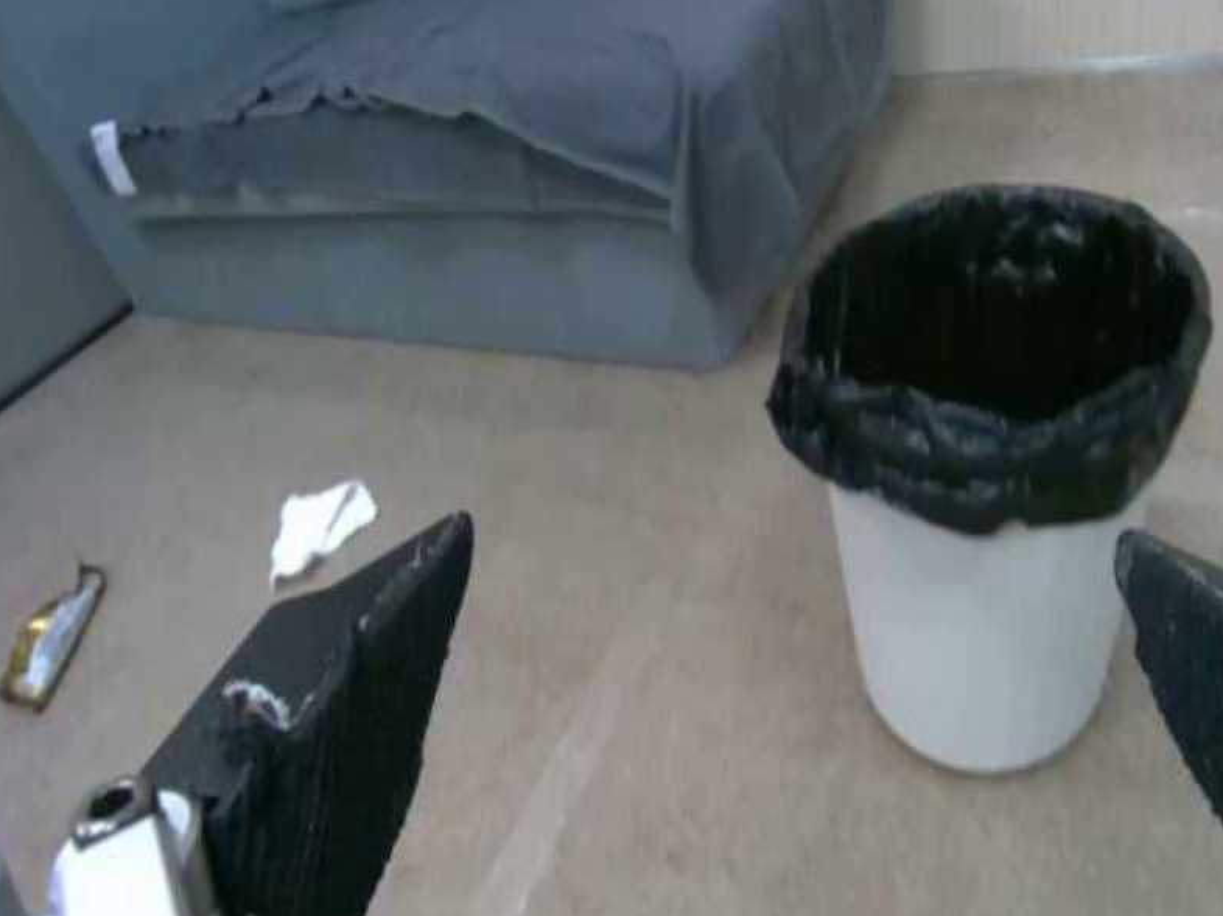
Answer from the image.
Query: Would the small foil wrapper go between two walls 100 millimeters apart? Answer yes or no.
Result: Yes
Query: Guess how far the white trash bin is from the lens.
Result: Approximately 509 millimeters
